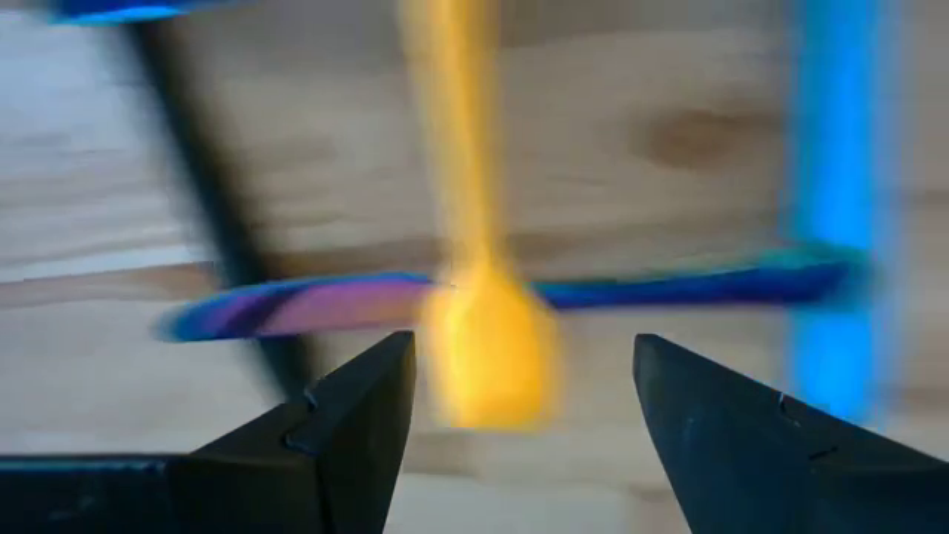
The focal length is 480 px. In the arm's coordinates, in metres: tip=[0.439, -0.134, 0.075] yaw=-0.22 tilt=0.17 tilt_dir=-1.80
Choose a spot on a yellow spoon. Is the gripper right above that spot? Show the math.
Yellow spoon: pixel (482, 349)
Spot straight below the gripper: (508, 238)
Error right in the image ~ -0.008 m
Error up in the image ~ -0.027 m
Image right, in the arm's axes = (cos(yaw), sin(yaw)) = (cos(-0.22), sin(-0.22)) = (0.976, -0.218)
Image up, in the arm's axes = (-sin(yaw), cos(yaw)) = (0.218, 0.976)
Move = error right * image right + error up * image up = -0.008 * (0.976, -0.218) + (-0.027) * (0.218, 0.976) = (-0.014, -0.025) m
Target = tip + move = (0.439, -0.134) + (-0.014, -0.025) = (0.425, -0.159) m
Length of the move = sqrt((-0.014)**2 + (-0.025)**2) = 0.029 m
Lined up (within 0.02 m)? 0.029 >= 0.02, so no
